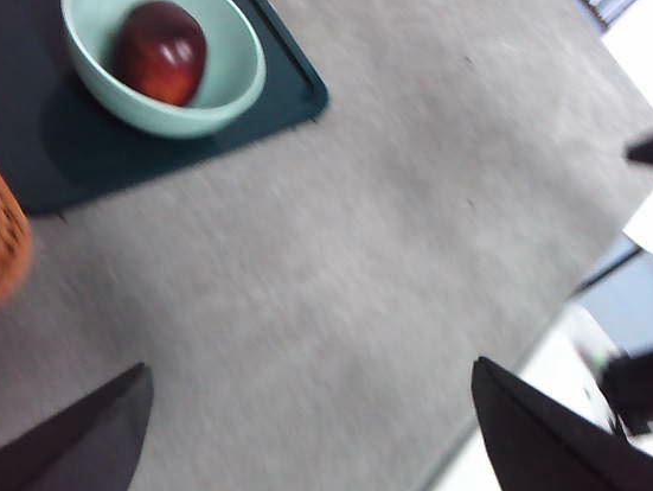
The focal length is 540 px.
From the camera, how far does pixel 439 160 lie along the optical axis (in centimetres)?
50.6

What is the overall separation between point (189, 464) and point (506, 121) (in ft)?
1.584

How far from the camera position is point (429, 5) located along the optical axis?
614mm

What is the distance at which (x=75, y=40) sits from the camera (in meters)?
0.292

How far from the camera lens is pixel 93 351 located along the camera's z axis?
0.936 ft

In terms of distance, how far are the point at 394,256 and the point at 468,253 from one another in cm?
8.5

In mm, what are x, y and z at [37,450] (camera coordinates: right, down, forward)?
(-45, 32, 84)

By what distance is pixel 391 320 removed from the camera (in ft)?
1.306

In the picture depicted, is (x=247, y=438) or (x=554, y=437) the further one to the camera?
(x=247, y=438)

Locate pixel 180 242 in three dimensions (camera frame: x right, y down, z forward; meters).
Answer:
(-0.092, -0.002, 0.337)

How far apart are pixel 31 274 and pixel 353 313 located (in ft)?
0.672

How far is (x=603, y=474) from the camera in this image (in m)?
0.076

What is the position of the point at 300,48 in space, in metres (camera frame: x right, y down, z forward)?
(-0.022, -0.170, 0.464)

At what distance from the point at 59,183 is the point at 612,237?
560 mm

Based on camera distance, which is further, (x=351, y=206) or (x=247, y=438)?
(x=351, y=206)

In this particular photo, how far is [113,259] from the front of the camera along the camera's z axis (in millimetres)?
311

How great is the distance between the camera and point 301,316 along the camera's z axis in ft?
1.183

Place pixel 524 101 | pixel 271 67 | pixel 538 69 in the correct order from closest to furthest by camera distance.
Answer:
pixel 271 67 < pixel 524 101 < pixel 538 69

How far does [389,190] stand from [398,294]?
0.312 feet

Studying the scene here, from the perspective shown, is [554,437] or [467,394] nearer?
[554,437]

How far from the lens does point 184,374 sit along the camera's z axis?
0.305m

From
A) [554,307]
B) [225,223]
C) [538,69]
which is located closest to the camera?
[225,223]

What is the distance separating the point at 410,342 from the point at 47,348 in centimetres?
24.1
